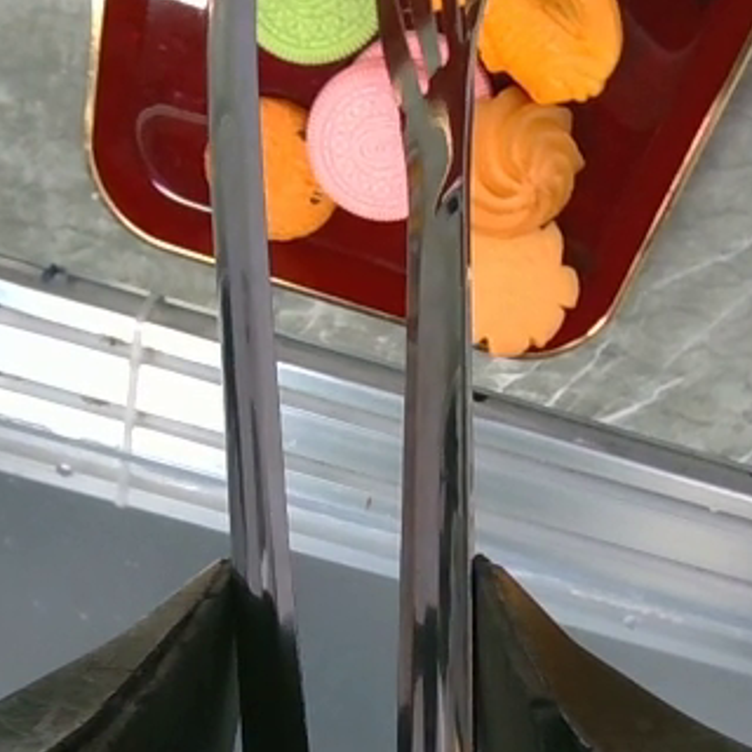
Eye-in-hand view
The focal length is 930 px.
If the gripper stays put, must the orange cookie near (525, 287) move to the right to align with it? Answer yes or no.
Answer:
no
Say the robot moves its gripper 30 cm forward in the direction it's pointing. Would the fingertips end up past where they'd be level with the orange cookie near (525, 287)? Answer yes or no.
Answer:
yes
